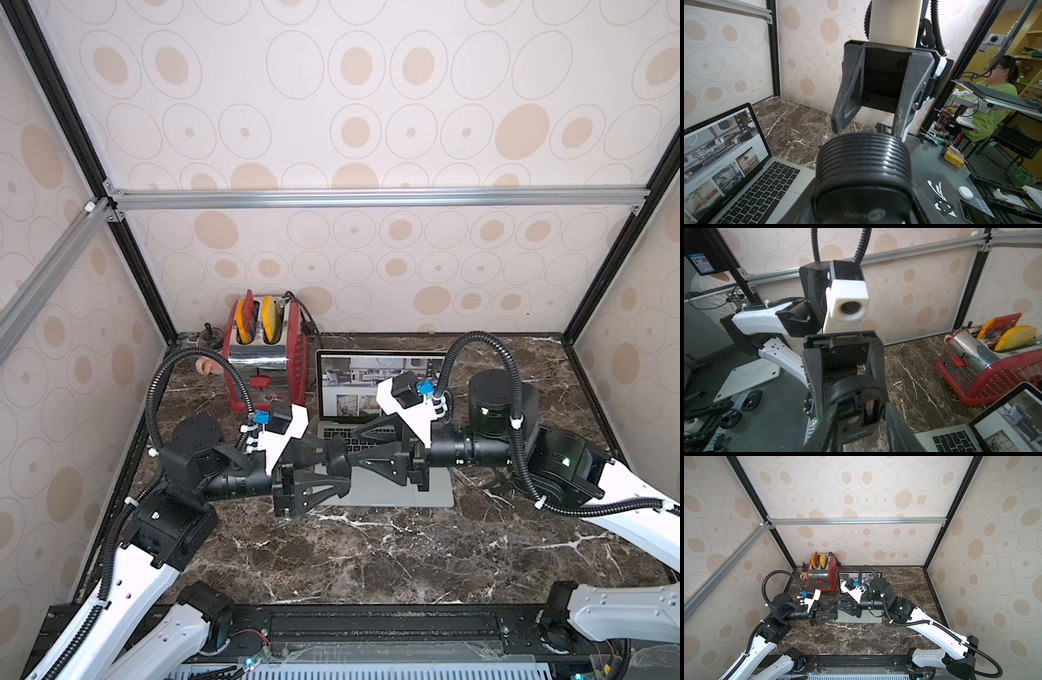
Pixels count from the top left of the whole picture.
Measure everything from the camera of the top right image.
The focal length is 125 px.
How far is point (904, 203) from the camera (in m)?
0.063
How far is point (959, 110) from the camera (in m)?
0.734
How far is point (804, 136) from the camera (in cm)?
59.8
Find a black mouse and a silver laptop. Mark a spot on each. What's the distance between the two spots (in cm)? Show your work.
Black mouse: at (862, 164), depth ≈ 5.8 cm
Silver laptop: at (742, 175), depth ≈ 36.4 cm
Gap in the image plane ≈ 37.8 cm
Depth gap = 36.4 - 5.8 = 30.6 cm
Straight-line distance = √(gap in the image plane² + depth gap²) = √(37.8² + 30.6²) = 48.6 cm
